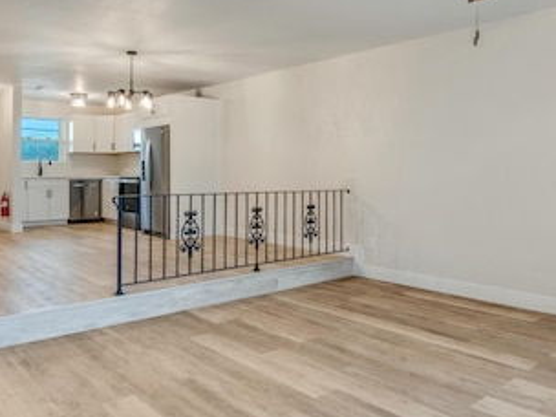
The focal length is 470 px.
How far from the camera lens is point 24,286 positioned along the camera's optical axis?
4.07 m

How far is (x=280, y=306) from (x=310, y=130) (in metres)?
2.65

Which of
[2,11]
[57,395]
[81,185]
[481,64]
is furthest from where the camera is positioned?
[81,185]

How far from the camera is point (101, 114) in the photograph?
9.42 meters

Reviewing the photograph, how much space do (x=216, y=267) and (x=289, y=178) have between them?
6.59 ft

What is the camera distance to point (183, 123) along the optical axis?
695cm

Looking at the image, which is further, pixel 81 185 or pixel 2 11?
pixel 81 185

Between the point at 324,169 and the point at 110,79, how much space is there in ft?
11.2

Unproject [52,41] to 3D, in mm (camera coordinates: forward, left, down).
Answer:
(4783, 2405, -1777)

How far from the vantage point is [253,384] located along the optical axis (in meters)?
2.76

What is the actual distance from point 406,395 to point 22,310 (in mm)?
2681

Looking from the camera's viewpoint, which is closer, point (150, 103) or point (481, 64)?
point (481, 64)

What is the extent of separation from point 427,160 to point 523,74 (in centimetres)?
118

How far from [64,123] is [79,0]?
230 inches

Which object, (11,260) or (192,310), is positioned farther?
(11,260)

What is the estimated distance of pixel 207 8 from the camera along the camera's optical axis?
12.9 ft

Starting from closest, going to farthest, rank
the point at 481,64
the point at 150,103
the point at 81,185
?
the point at 481,64 < the point at 150,103 < the point at 81,185

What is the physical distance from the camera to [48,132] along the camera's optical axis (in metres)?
8.90

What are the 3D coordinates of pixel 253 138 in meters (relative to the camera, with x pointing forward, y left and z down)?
(6.91, 0.39, -1.05)

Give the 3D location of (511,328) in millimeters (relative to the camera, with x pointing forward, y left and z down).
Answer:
(3927, -1837, 944)

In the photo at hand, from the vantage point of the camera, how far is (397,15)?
13.9ft

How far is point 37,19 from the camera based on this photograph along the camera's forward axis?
4090 mm

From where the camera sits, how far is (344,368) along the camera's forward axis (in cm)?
305
